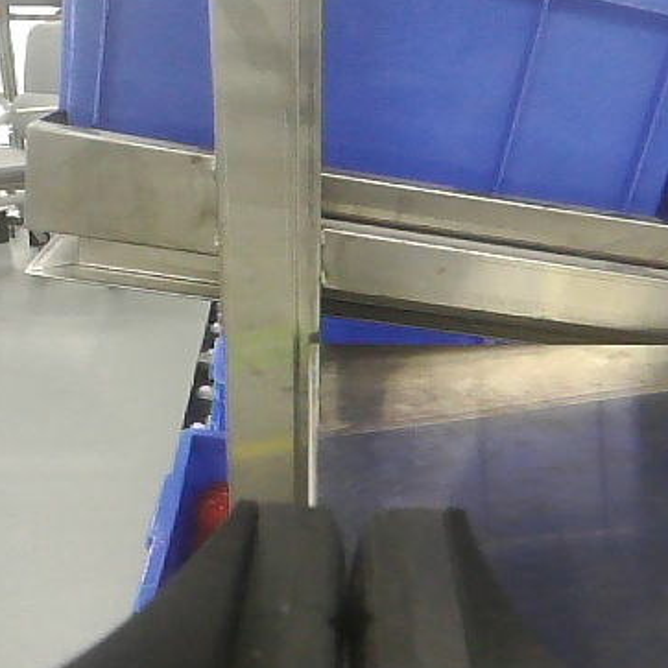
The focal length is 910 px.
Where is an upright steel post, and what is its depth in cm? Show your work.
Pixel: (266, 227)
Opposite edges: (218, 227), (320, 227)
Span in pixels = 320 − 218 = 102 px
Real span ≈ 6.2 cm
Depth = focal length × real span ÷ span in pixels = 910 × 6.2 ÷ 102 = 55.3 cm
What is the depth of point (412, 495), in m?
0.400
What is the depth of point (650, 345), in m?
0.603
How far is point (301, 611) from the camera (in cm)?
9.3
